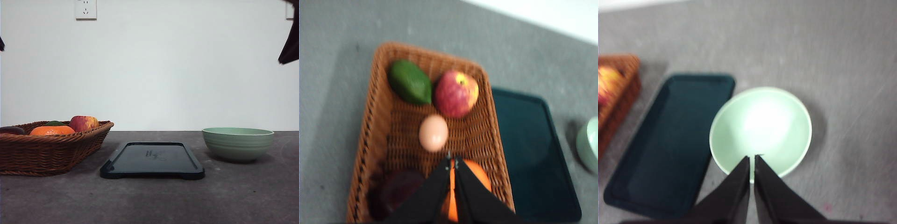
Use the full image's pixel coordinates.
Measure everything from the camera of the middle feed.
Question: How long is the green fruit at pixel (410, 81) in actual size? [m] Number only.
Answer: 0.086

Question: For a two-finger grasp, how wide is the green fruit at pixel (410, 81)? [m] Number only.
Answer: 0.055

Question: Grasp planning: width of the apple at pixel (456, 92)? [m] Number only.
Answer: 0.069

Question: Along the viewing direction, how far away is the green fruit at pixel (410, 81)? [m] Number only.
Answer: 0.321

